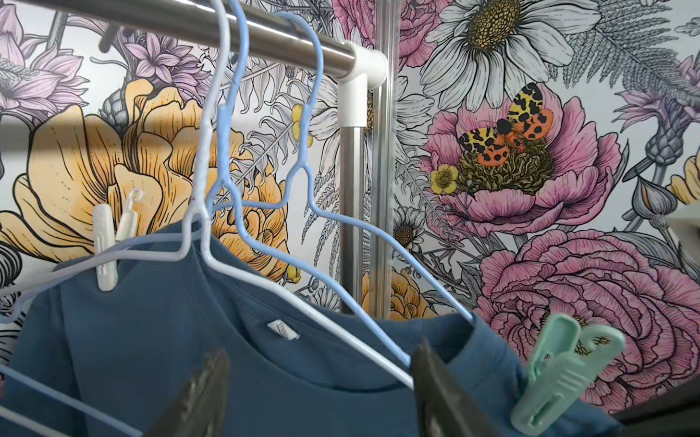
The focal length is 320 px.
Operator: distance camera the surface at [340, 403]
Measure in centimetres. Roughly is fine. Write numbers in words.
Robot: twenty centimetres
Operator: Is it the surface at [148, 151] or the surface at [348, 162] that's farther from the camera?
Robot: the surface at [148, 151]
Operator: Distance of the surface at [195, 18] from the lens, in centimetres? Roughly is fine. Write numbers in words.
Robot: twelve centimetres
